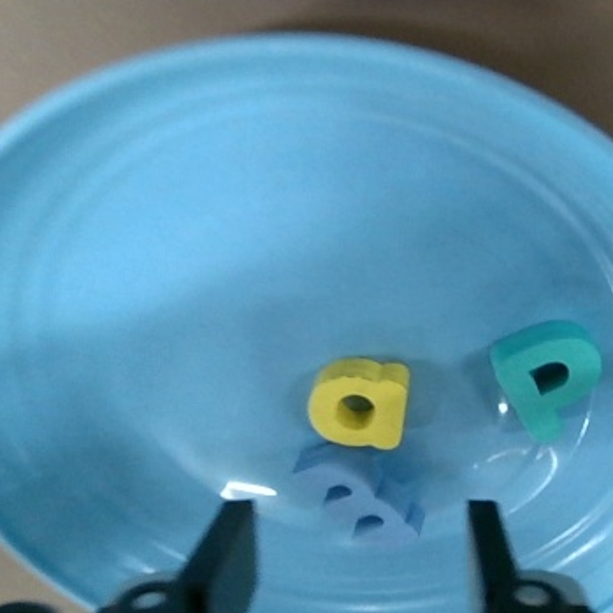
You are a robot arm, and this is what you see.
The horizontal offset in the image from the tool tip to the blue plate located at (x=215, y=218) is 0.032 m left.
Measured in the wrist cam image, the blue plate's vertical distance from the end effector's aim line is 0.076 m up.
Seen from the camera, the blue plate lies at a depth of 0.155 m.
